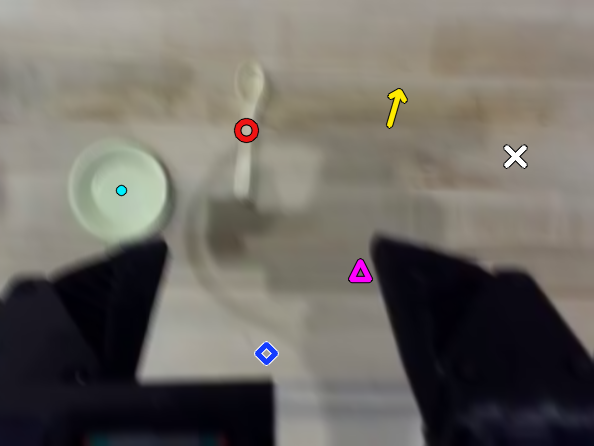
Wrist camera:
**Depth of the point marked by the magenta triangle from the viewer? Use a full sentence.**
The point marked by the magenta triangle is at a depth of 0.388 metres.

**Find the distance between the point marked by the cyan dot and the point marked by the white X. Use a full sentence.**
Measured in 3D, the distance from the point marked by the cyan dot to the point marked by the white X is 0.327 metres.

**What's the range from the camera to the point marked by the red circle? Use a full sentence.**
Seen from the camera, the point marked by the red circle lies at a depth of 0.367 metres.

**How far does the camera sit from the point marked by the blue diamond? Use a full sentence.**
The point marked by the blue diamond lies at roughly 0.390 metres from the camera.

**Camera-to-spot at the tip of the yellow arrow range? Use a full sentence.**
Seen from the camera, the spot at the tip of the yellow arrow lies at a depth of 0.376 metres.

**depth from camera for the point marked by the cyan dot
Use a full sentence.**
Along the camera's viewing axis, the point marked by the cyan dot is 0.363 metres out.

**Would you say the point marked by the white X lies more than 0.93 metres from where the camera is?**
No.

